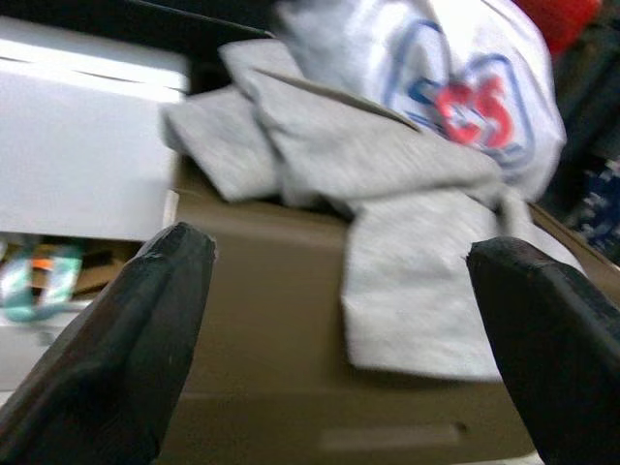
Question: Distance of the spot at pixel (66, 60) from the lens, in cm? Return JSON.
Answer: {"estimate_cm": 29.9}

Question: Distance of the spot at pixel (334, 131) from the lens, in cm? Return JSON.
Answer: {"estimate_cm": 25.5}

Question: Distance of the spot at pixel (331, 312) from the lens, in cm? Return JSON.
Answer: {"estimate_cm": 25.1}

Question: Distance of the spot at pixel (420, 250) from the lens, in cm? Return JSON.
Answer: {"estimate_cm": 23.8}

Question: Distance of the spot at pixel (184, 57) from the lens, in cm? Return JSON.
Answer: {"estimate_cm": 31.5}

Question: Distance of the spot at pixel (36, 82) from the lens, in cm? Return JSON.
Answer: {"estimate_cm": 28.7}

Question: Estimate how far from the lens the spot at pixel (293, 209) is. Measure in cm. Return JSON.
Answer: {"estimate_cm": 24.9}

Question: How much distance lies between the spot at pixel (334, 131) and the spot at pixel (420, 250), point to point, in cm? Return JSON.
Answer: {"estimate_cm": 9.3}

